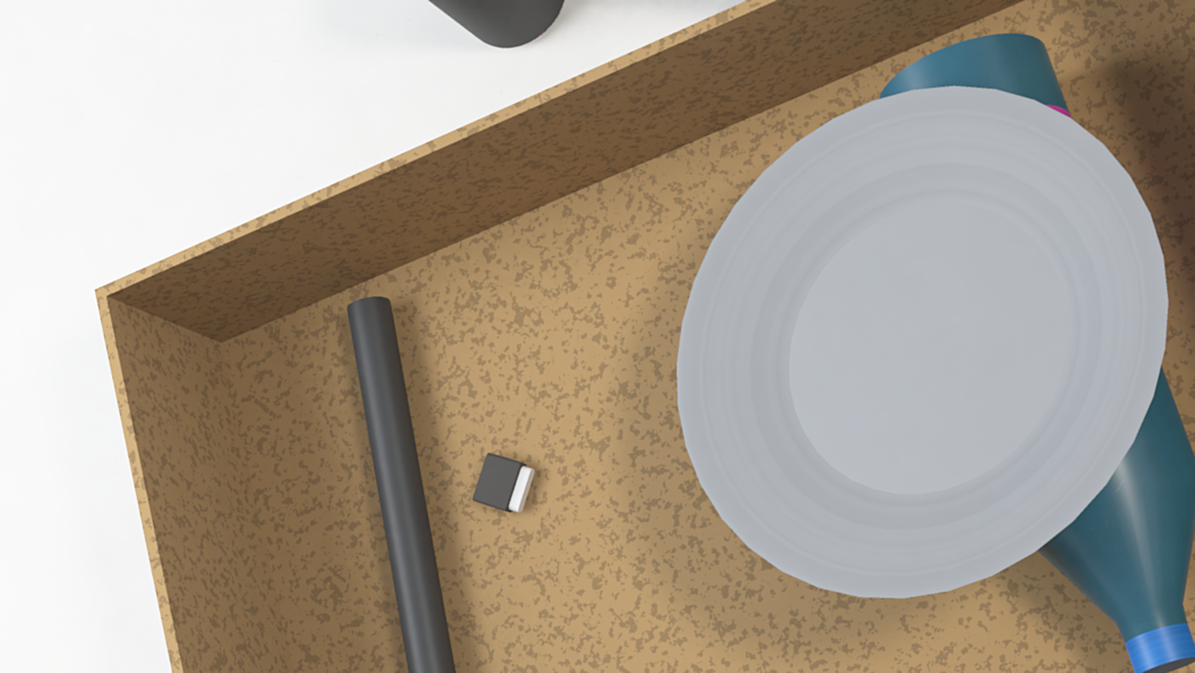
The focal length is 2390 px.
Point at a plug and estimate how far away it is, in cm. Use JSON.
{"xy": [503, 483], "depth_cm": 129.5}
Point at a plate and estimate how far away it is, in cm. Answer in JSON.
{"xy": [922, 342], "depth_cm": 113.0}
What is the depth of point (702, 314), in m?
1.183
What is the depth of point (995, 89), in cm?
115.5
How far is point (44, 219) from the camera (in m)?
1.474
